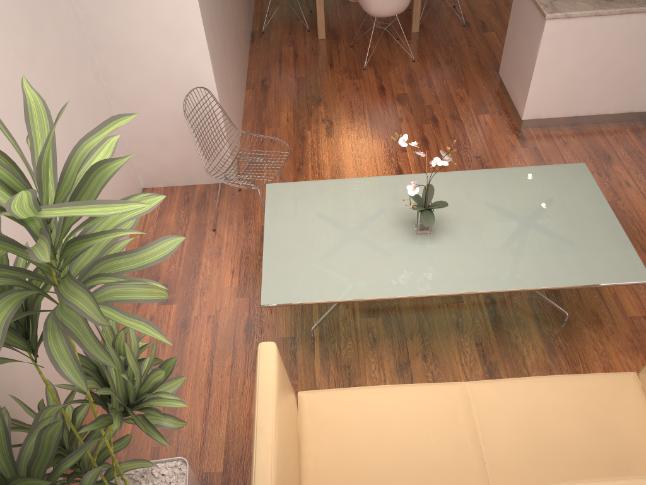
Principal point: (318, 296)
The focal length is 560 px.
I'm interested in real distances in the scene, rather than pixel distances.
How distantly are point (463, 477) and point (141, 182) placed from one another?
3.17 metres

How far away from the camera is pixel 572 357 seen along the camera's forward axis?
304 cm

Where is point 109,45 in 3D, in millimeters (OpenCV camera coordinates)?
(-1281, -1538, 3409)

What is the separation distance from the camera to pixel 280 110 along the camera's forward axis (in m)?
4.84

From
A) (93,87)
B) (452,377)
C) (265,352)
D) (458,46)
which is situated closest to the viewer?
(265,352)

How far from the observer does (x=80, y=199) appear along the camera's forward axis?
1332 mm

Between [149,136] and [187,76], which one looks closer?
[187,76]

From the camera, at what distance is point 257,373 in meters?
2.14

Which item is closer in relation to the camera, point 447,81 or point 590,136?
point 590,136

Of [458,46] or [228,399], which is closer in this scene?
[228,399]

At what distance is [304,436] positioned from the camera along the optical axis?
238cm

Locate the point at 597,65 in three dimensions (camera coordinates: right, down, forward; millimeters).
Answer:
(2035, -1681, 4062)

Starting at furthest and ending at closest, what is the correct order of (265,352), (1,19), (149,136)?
(149,136), (1,19), (265,352)

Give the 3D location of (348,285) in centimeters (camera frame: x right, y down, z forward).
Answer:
(14, -6, 272)

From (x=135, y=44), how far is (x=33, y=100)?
7.83 ft

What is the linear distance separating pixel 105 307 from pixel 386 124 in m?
3.62

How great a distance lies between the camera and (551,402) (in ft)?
7.85

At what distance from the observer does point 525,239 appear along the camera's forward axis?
2.86 metres

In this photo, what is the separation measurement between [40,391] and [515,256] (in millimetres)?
2376

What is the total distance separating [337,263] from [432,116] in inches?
95.2

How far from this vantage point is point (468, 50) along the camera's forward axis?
535 cm

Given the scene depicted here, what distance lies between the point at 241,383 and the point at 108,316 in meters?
1.64

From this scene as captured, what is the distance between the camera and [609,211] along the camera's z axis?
2954mm
